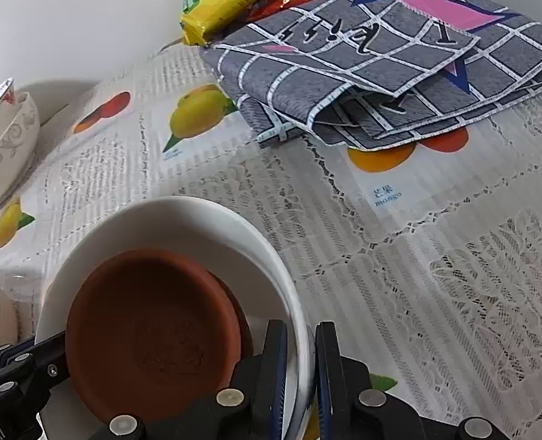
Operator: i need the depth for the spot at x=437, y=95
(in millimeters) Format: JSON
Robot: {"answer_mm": 200}
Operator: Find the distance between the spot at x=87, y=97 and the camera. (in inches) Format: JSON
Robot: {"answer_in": 16.7}
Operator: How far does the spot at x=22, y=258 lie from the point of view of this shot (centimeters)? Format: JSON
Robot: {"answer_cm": 26.4}
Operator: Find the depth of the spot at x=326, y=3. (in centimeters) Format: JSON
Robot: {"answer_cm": 25.8}
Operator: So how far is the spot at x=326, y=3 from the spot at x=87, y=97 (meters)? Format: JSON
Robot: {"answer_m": 0.352}
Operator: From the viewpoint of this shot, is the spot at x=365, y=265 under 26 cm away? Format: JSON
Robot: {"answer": true}
